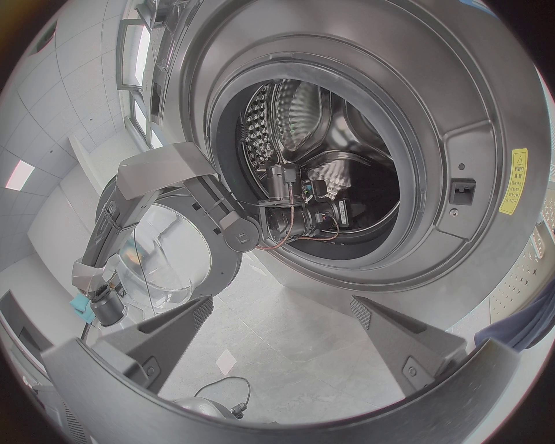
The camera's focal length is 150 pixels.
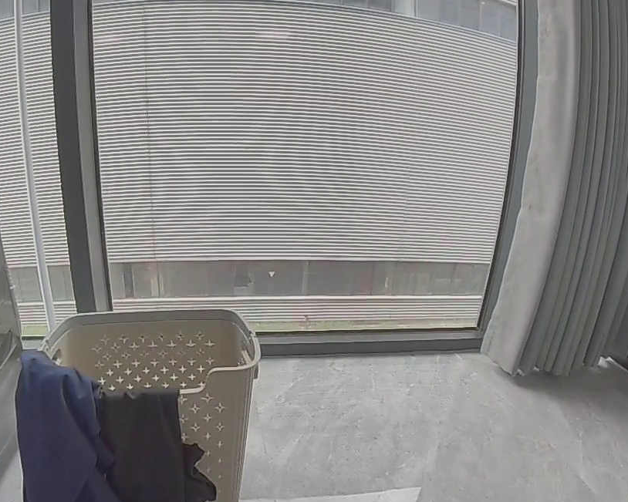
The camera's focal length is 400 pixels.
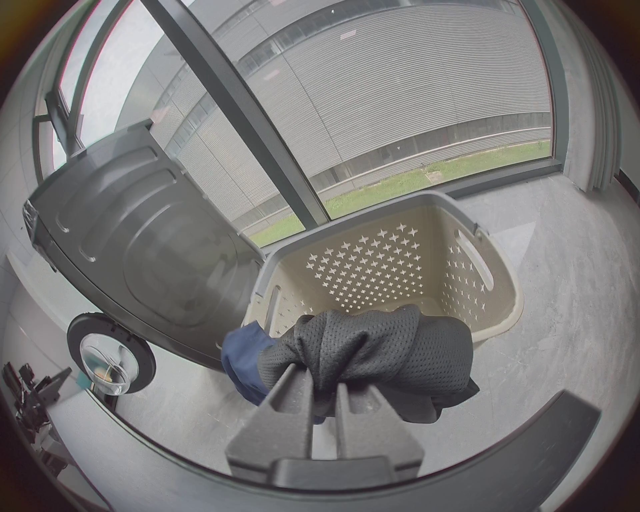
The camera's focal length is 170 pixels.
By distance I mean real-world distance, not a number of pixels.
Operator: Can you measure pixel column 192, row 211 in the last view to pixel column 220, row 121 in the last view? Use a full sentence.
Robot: Pixel column 220, row 121 in the last view lies at a distance from pixel column 192, row 211 in the last view of about 20.4 inches.
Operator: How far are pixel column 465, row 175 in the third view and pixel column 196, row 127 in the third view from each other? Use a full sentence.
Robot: The segment joining pixel column 465, row 175 in the third view and pixel column 196, row 127 in the third view has a length of 52.1 inches.
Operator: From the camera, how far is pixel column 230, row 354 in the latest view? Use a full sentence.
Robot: Pixel column 230, row 354 in the latest view lies at roughly 7.9 inches from the camera.
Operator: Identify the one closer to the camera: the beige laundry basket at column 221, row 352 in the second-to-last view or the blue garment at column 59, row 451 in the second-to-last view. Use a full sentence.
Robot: Of the blue garment at column 59, row 451 in the second-to-last view and the beige laundry basket at column 221, row 352 in the second-to-last view, the one nearer the lens is the blue garment.
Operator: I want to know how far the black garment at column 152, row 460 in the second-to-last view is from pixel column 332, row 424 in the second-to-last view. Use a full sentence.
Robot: Between the black garment at column 152, row 460 in the second-to-last view and pixel column 332, row 424 in the second-to-last view, the distance is 23.1 inches.
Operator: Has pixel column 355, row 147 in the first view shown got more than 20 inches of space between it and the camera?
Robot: nope
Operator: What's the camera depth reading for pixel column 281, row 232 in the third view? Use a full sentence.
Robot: Along the camera's viewing axis, pixel column 281, row 232 in the third view is 41.1 inches out.
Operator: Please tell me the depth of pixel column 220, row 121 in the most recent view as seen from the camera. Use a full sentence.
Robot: Relative to the camera, pixel column 220, row 121 in the most recent view sits at a depth of 22.6 inches.
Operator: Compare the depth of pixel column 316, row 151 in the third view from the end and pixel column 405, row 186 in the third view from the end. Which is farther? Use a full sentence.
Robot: Of pixel column 316, row 151 in the third view from the end and pixel column 405, row 186 in the third view from the end, the one with the larger depth is pixel column 316, row 151 in the third view from the end.
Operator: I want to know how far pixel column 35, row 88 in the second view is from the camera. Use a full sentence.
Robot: Pixel column 35, row 88 in the second view lies at roughly 38.3 inches from the camera.
